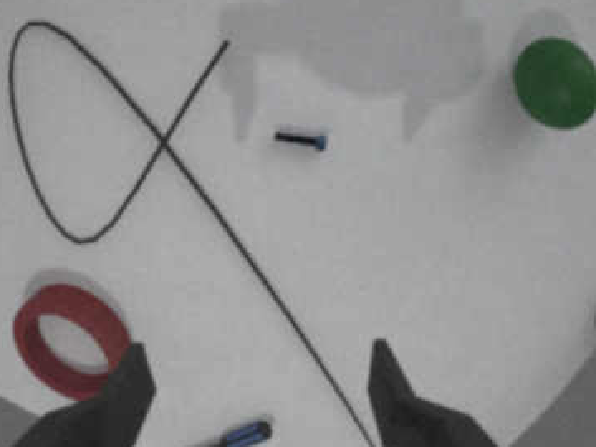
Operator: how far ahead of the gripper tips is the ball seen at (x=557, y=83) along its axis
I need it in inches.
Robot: 2.5in
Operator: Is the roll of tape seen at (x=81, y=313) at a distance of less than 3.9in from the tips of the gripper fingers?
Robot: No
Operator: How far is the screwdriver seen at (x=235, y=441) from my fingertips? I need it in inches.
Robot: 8.0in
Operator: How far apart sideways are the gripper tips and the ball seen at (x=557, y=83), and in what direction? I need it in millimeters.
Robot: Right by 150mm
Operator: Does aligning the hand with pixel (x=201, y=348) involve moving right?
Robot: No
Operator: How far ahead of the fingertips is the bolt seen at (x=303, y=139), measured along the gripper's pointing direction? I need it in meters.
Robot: 0.106m
